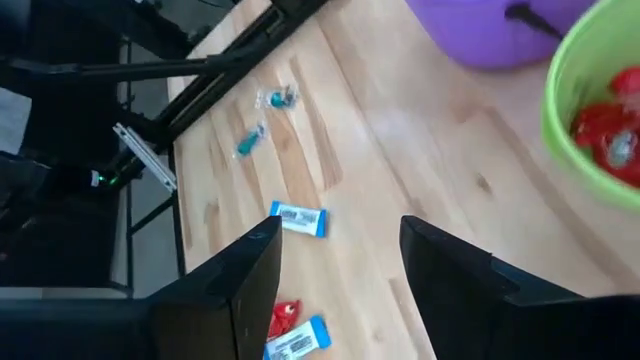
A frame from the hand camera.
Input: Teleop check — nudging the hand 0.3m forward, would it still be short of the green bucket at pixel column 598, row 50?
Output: No
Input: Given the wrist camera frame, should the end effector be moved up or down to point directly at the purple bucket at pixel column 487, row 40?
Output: up
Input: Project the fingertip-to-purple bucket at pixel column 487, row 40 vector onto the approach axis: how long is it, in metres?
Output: 0.195
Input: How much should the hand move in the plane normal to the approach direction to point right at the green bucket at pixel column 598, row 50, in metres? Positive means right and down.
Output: 0.176, -0.060
